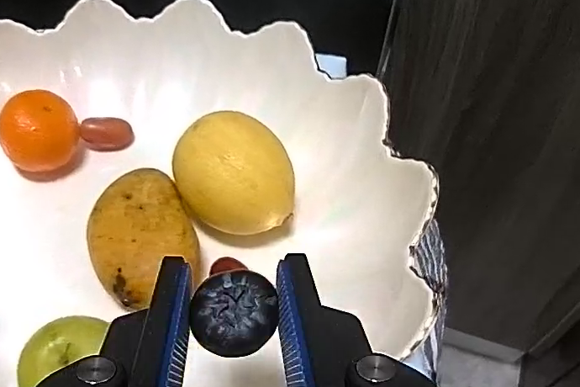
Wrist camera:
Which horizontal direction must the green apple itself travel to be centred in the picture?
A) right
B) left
A
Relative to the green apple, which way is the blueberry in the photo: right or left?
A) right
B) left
A
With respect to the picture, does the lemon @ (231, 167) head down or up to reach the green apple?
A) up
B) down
B
